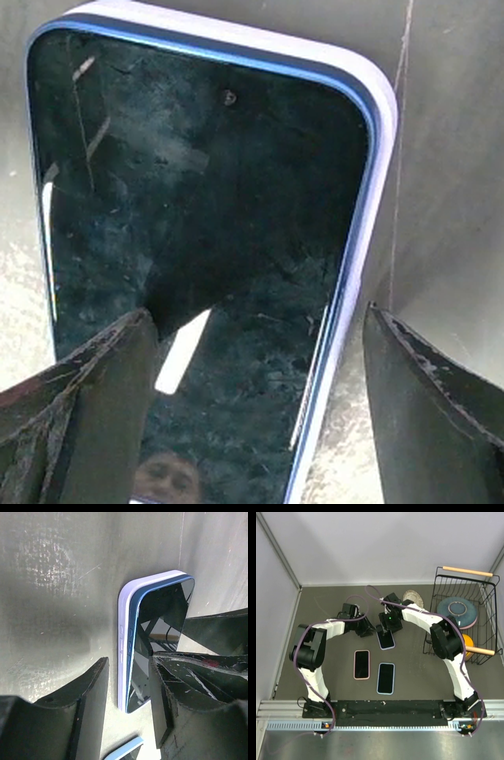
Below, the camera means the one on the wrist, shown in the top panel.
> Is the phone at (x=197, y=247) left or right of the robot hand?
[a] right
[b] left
b
